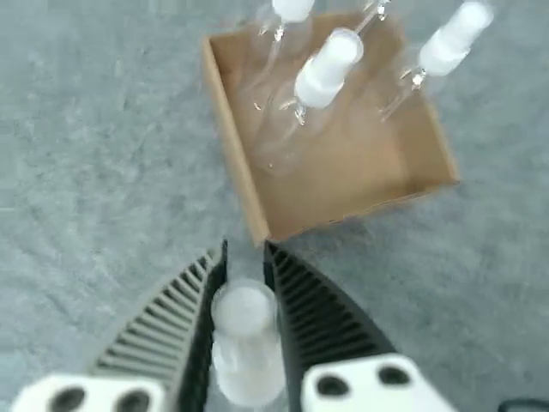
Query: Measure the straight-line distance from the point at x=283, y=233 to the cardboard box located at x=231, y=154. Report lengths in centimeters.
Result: 8.1 cm
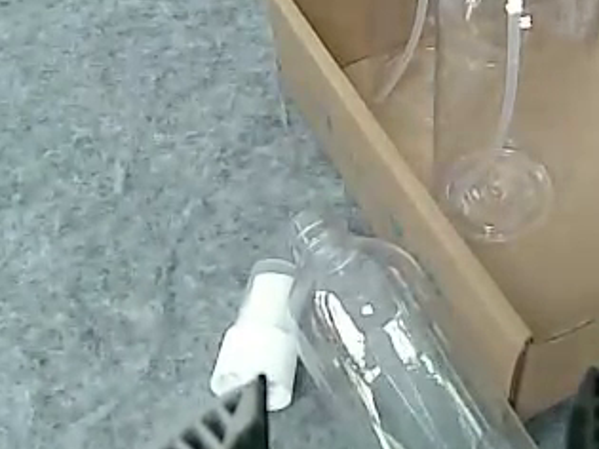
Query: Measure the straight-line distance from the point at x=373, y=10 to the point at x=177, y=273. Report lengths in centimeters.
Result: 11.1 cm
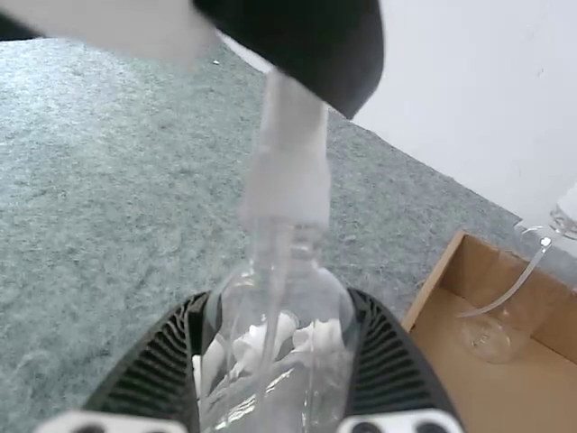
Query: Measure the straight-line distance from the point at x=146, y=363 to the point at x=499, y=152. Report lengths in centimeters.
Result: 42.0 cm
